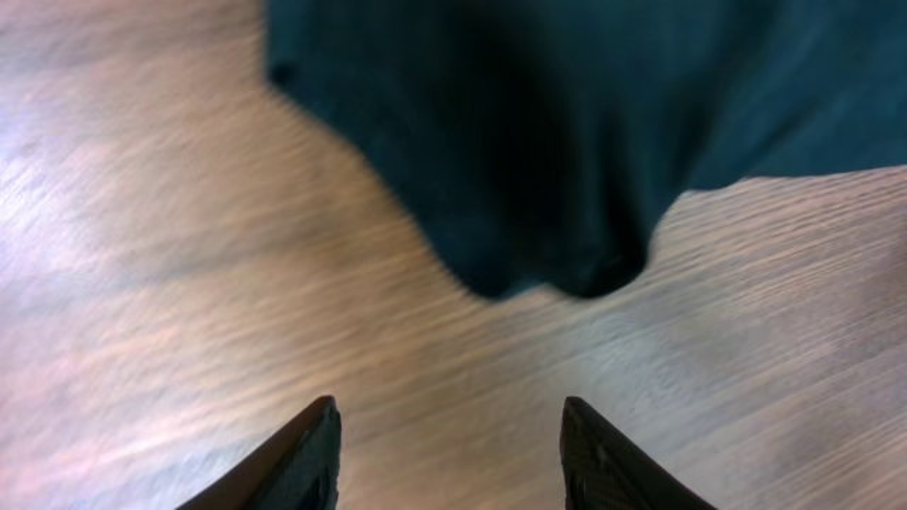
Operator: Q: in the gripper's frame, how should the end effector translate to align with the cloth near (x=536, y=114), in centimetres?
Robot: right by 2.5 cm, up by 5.0 cm
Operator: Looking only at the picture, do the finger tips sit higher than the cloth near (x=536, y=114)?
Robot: no
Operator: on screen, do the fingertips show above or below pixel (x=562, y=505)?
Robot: above
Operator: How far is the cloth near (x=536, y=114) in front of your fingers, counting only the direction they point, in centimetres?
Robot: about 6.8 cm
